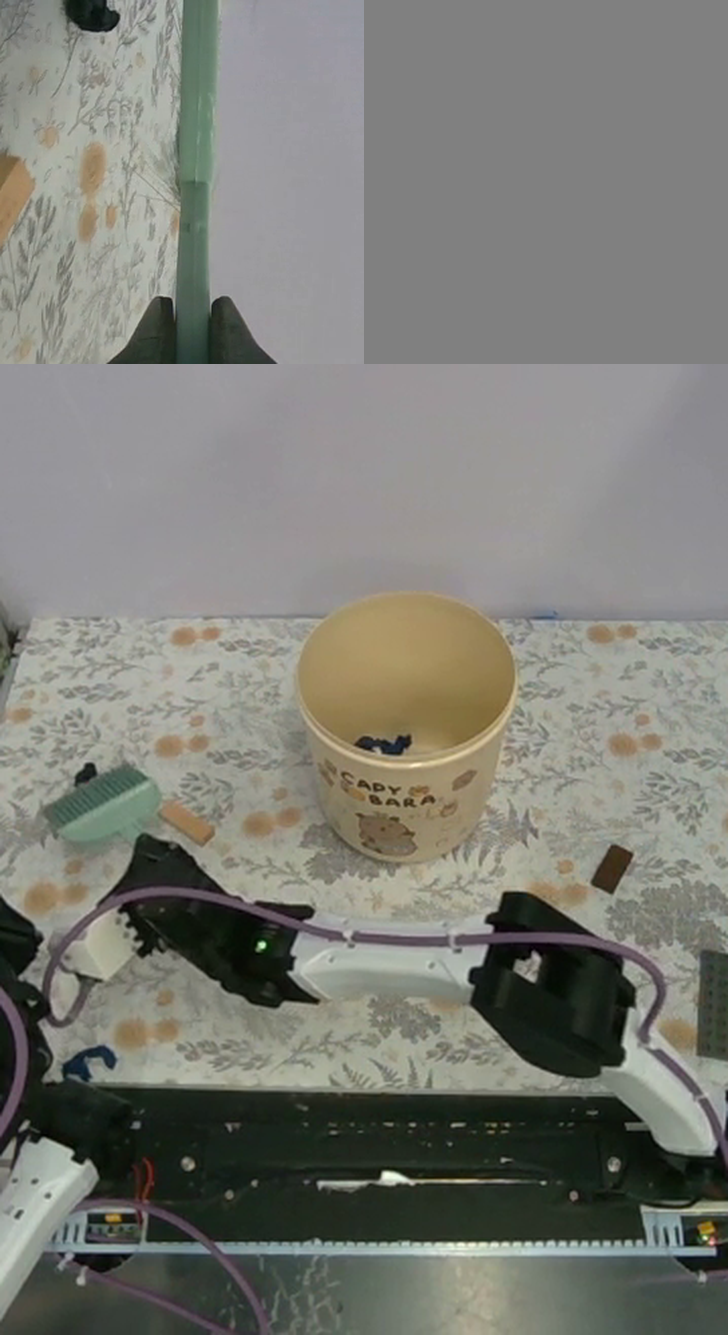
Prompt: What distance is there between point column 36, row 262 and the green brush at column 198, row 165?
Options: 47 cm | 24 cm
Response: 24 cm

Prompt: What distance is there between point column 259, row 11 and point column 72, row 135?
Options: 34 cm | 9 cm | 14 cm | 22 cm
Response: 34 cm

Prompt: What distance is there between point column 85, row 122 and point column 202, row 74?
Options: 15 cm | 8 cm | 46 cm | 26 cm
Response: 26 cm

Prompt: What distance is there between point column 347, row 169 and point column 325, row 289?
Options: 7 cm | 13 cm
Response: 13 cm

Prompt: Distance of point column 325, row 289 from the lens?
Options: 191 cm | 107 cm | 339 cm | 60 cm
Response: 60 cm

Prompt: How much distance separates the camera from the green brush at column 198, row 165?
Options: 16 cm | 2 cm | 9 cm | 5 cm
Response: 16 cm

